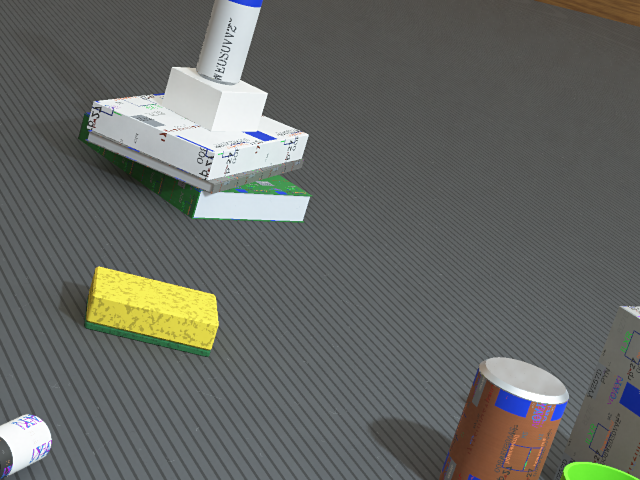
How far is it from the box near (193,140) over to the sponge near (151,312)? Round it. Reply in plain English.

The sponge near (151,312) lies at a distance from the box near (193,140) of about 42 cm.

Which one is more in the foreground, the box near (193,140) or the sponge near (151,312)? Reply in plain English.

For the box near (193,140) versus the sponge near (151,312), closer to the camera is the sponge.

Tell me the distance from the viewpoint to the surface at (215,94). Round it. Reply in plain English.

The camera is separated from the surface at (215,94) by 176 cm.

Out of the surface at (528,418) and the surface at (182,304), which one is the farther away? Reply in plain English.

For the surface at (528,418) versus the surface at (182,304), the deeper object is the surface at (182,304).

What is the depth value of the surface at (514,475)? Round it. Reply in plain English.

The surface at (514,475) sits 119 cm from the camera.

From this vantage point, how far off is the surface at (122,133)? Round it. Reply in plain English.

The camera is separated from the surface at (122,133) by 173 cm.

How far into the scene is the surface at (94,122), counting from the camera? Round it. Reply in plain English.

Seen from the camera, the surface at (94,122) lies at a depth of 174 cm.

